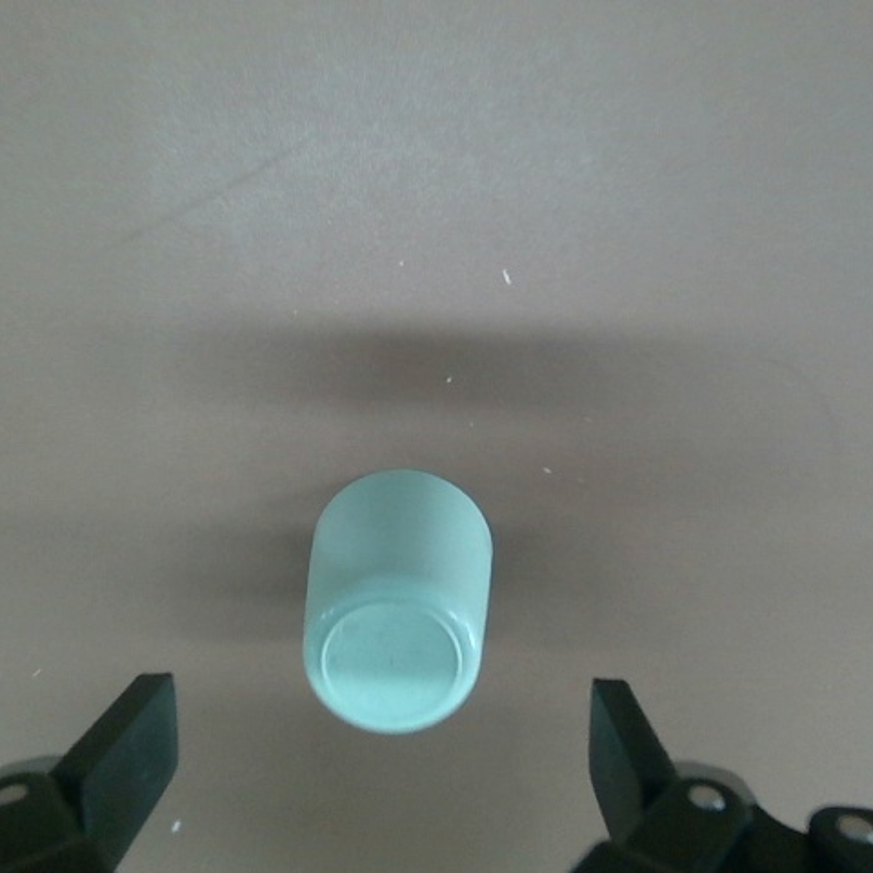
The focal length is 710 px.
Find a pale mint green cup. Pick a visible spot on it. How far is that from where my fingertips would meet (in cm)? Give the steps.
Where the fingertips would meet: at (391, 695), depth ≈ 16.4 cm
Pale mint green cup: at (402, 546), depth ≈ 23.8 cm
Forward = object depth - fingertip depth = 23.8 - 16.4 = 7.4 cm
Right of the fingertips ≈ -0.1 cm
Down from the fingertips ≈ -2.4 cm
Total distance = √(forward² + right² + down²) = √(7.4² + (-0.1)² + (-2.4)²) = 7.8 cm
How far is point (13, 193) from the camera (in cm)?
26.0
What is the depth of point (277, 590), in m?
0.304
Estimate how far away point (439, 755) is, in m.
0.328
